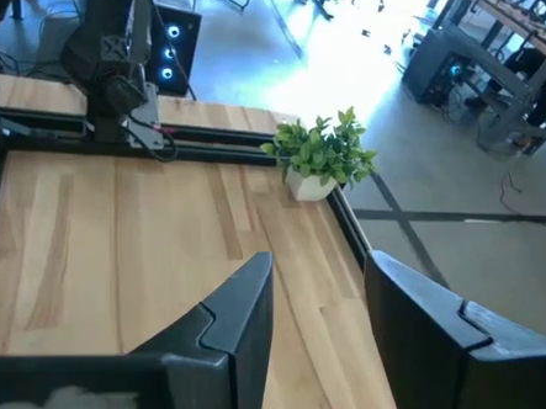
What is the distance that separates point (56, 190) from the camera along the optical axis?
0.547m

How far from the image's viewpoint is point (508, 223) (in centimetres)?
249.9

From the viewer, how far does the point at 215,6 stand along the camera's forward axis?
356.9 cm

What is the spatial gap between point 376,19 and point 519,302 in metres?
3.802

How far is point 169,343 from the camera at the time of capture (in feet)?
0.201

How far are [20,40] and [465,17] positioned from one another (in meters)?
3.434

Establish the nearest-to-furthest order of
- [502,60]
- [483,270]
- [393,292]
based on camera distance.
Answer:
[393,292]
[483,270]
[502,60]

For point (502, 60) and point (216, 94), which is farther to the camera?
point (502, 60)

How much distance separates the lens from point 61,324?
0.428 meters

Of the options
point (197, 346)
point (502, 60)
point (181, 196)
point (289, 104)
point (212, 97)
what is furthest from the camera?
point (502, 60)

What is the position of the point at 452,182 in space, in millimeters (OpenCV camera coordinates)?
(1208, -145, 2636)

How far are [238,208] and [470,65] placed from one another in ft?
11.252

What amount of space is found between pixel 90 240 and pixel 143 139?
0.625 feet

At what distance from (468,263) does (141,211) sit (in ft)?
6.497

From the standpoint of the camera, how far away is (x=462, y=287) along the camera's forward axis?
1938 mm

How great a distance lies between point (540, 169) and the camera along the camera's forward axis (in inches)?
128.33

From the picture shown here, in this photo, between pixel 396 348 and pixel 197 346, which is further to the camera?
pixel 396 348

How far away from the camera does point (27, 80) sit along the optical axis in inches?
26.82

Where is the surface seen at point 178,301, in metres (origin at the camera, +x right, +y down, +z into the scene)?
(-0.114, 0.116, 0.487)

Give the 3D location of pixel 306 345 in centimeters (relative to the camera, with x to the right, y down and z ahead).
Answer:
(4.2, 17.5, 49.7)

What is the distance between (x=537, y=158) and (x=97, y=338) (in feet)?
12.932

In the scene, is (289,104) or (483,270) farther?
(289,104)

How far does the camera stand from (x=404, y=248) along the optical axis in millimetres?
2015
